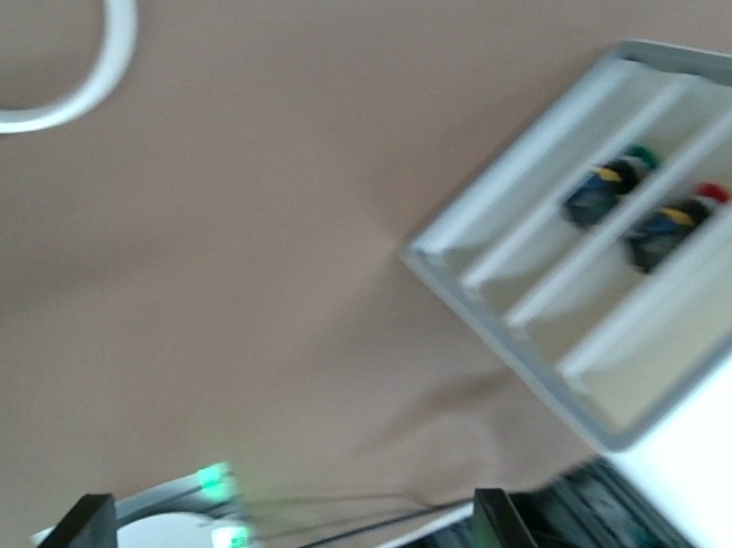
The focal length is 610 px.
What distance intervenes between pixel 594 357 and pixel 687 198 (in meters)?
0.147

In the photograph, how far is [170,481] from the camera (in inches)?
24.16

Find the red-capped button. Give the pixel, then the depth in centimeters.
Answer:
(685,214), 44.8 centimeters

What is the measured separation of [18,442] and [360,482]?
0.378 metres

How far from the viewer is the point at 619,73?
54.9cm

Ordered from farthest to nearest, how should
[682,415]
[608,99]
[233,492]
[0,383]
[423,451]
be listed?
[423,451] → [233,492] → [608,99] → [0,383] → [682,415]

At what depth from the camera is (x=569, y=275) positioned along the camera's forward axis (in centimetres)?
45.5

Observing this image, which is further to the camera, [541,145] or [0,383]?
[541,145]

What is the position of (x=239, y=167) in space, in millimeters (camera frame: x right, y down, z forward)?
(-101, -85, 483)

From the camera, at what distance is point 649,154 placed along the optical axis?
48.7 centimetres

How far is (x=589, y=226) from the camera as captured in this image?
1.625 feet

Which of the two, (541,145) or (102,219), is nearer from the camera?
(102,219)

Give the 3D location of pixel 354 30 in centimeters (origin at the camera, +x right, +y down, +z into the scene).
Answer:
(-0.9, -18.7, 46.6)

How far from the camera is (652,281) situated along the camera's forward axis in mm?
399

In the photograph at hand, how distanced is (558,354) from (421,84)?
0.801ft

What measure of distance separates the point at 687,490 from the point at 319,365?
334mm

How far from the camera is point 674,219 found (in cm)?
44.9

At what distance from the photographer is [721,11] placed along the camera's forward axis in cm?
59.2
